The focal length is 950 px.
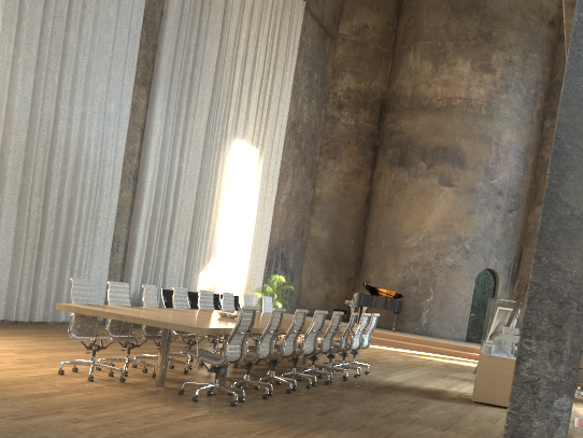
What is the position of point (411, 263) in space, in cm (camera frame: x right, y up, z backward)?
(360, -133, -2835)

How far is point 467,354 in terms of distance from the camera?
82.2 feet

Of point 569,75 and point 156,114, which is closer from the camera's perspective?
point 569,75

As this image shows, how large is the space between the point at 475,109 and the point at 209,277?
10.7 meters

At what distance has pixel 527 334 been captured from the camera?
671 centimetres

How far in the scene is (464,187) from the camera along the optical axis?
92.4 ft

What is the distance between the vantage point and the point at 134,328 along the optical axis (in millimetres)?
17934

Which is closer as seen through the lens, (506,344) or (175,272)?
(175,272)

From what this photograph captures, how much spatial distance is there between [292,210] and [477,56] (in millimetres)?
7046

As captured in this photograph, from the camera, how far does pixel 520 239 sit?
95.1ft

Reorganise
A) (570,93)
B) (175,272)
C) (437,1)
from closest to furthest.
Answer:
(570,93) < (175,272) < (437,1)

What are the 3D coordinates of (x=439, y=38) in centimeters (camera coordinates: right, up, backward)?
(439, 527, -2893)

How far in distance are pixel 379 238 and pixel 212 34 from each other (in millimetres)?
10680

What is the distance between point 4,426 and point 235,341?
329 cm

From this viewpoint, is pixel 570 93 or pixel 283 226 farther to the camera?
pixel 283 226

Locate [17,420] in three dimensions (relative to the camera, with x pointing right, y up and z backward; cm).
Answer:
(-205, -150, -699)

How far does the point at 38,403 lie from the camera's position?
311 inches

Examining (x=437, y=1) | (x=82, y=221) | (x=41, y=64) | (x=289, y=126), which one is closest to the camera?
(x=41, y=64)

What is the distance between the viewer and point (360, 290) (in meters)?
29.9

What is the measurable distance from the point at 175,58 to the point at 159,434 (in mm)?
12908

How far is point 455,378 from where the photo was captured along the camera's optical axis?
17.6 m

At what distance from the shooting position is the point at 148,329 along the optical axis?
11.6 m

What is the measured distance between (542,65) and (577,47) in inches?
912
